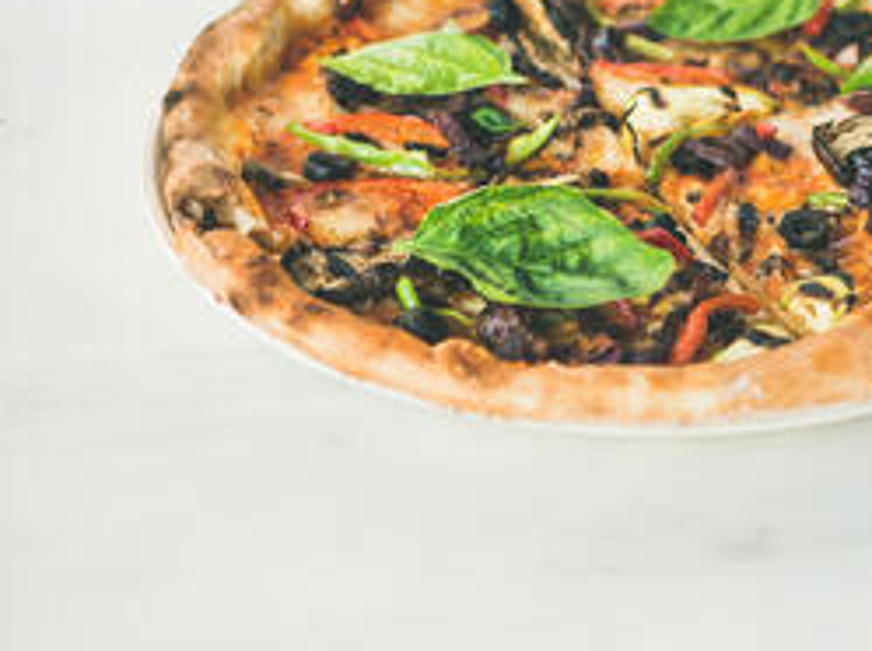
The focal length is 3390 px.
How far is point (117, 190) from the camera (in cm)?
100.4
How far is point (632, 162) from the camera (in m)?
0.97
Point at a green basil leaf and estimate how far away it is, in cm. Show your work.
Pixel: (541, 250)
Opposite edges: (418, 229), (670, 271)
Span in the image = √((670 − 418)² + (271 − 229)²) = 255 px
Actual span ≈ 6.8 cm
Depth = focal length × actual span ÷ span in the image = 3390 × 6.8 ÷ 255 = 90.4 cm
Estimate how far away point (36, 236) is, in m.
0.98
